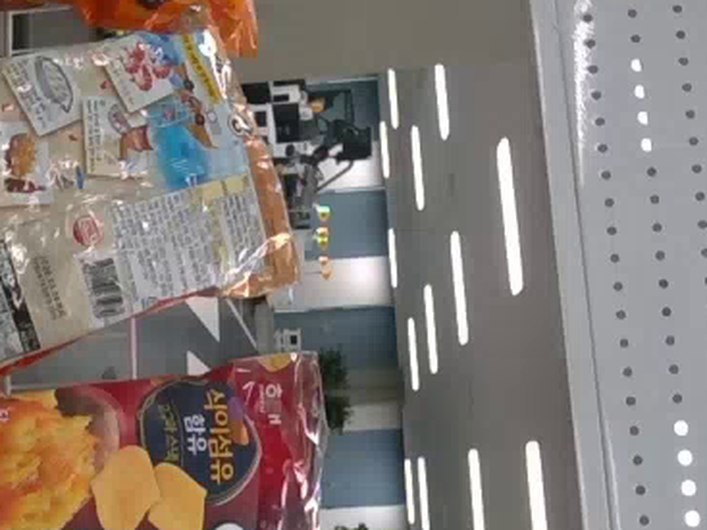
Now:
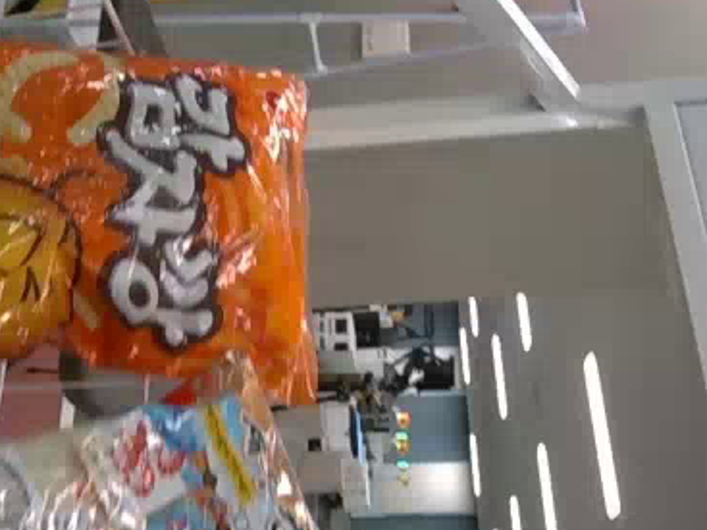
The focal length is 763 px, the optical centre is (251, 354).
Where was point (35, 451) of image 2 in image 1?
[70, 54]
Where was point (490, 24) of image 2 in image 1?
out of view
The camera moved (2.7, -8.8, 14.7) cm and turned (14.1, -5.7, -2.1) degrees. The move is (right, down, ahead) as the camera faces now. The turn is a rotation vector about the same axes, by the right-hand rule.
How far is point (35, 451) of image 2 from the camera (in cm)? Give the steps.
Same point in image 1: (70, 54)
Lens distortion: small
Without the rotation = (70, 54) rotated by (-14.1, 5.7, 2.1) degrees = (164, 254)
Parallax in y = 254 − 451 = -197 px
Pixels from centre = 254 − 354 = -100 px
Depth = (focal length × move down − pixels from centre × move ahead) ÷ parallax = (763 × (-8.8) − (-100) × 14.7) ÷ (-197) = (-6714.4 − (-1470)) ÷ (-197) = -5244.4 ÷ (-197) = 26.6 cm
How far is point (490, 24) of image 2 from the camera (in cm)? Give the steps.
Same point in image 1: out of view, so can't triangulate
Depth by eye ≈ 39.4 cm
